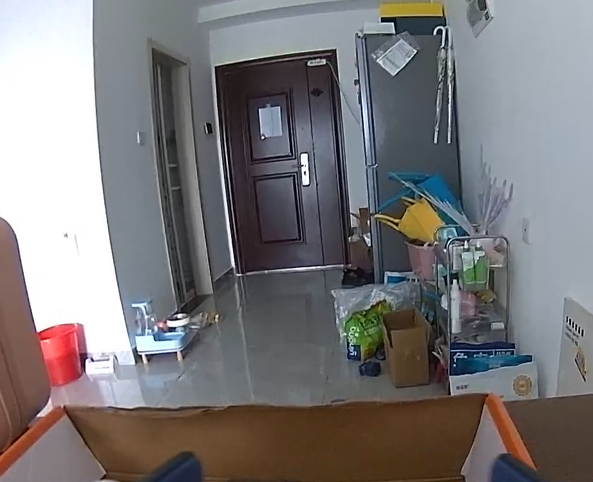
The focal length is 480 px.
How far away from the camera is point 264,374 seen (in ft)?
7.905

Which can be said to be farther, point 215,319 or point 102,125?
point 215,319

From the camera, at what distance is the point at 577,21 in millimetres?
975

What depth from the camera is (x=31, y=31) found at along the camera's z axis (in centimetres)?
245.2

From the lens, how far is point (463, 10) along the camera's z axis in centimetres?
217.6

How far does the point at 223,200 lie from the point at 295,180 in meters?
0.730

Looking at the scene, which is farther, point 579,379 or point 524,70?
point 524,70

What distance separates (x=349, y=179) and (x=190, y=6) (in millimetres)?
2270

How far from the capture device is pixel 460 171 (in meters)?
2.719

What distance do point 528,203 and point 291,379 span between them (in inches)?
55.01

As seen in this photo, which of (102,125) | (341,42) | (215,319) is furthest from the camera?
(341,42)

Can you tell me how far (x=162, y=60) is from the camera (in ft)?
11.614

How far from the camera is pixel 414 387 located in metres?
1.985

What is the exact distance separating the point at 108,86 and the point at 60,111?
0.324 meters

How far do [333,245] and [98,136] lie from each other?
8.756ft

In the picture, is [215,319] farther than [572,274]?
Yes

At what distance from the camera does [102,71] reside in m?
2.573

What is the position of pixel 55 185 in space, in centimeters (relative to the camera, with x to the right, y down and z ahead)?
(-141.0, -38.5, 257.2)

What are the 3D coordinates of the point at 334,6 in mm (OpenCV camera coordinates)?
(292, -2242, 4155)

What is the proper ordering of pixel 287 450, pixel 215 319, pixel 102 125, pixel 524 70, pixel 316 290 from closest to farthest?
pixel 287 450 → pixel 524 70 → pixel 102 125 → pixel 215 319 → pixel 316 290

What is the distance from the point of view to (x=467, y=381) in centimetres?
141.5

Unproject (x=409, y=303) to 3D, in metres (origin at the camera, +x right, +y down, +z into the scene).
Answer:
(0.587, 0.318, 2.446)

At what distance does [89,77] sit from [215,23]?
2.224m
